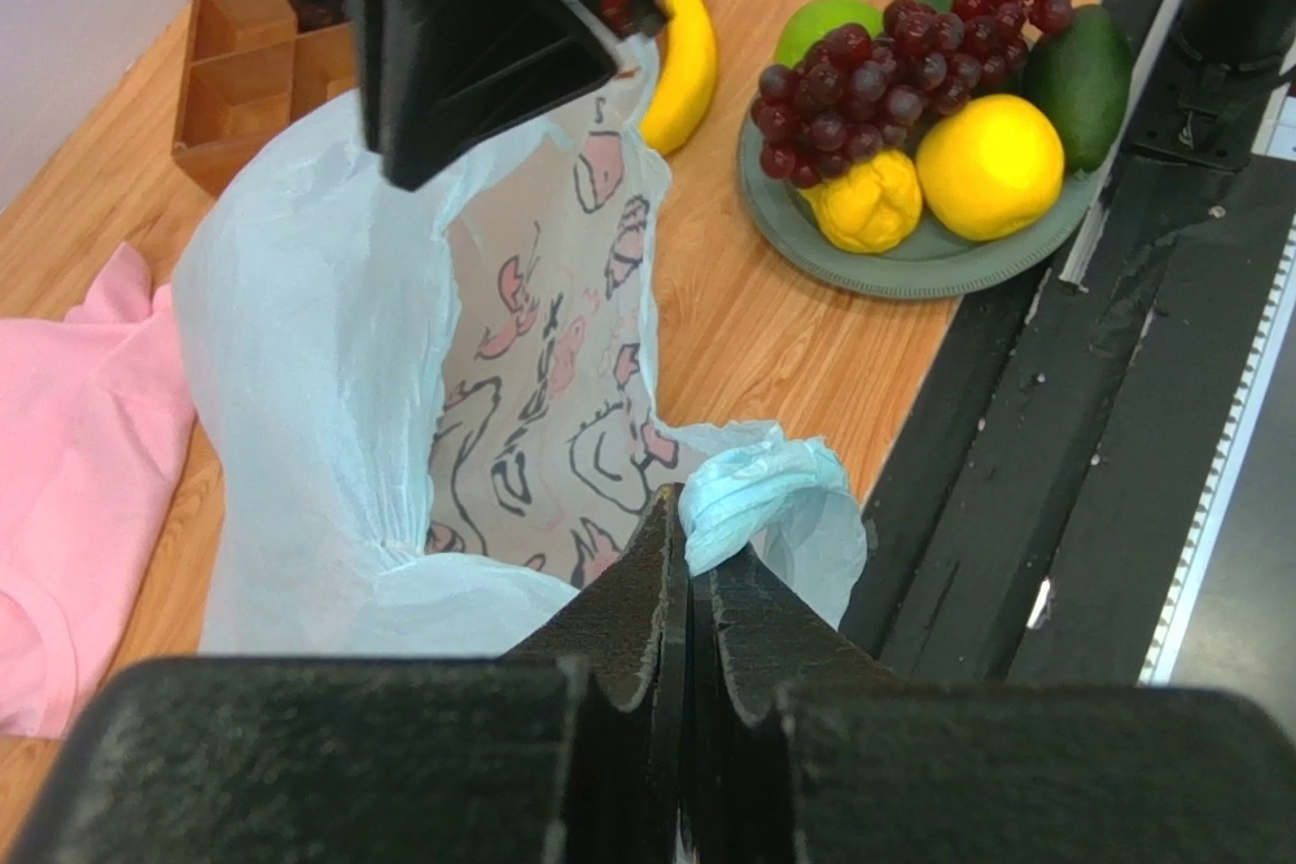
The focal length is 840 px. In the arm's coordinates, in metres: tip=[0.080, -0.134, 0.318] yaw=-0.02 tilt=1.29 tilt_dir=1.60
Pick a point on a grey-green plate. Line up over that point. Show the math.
Grey-green plate: pixel (935, 266)
Spot straight below the gripper: (797, 683)
Error right in the picture ≈ 0.090 m
Error up in the picture ≈ 0.232 m
Picture right, in the arm's axes = (cos(yaw), sin(yaw)) = (cos(-0.02), sin(-0.02)) = (1.000, -0.020)
Picture up, in the arm's axes = (-sin(yaw), cos(yaw)) = (0.020, 1.000)
Move = error right × picture right + error up × picture up = 0.090 × (1.000, -0.020) + 0.232 × (0.020, 1.000) = (0.095, 0.230) m
New position = tip + move = (0.080, -0.134) + (0.095, 0.230) = (0.175, 0.096) m
Distance to move = √(0.095² + 0.230²) = 0.249 m
Already lined up (within 0.02 m)? 0.249 ≥ 0.02, so no
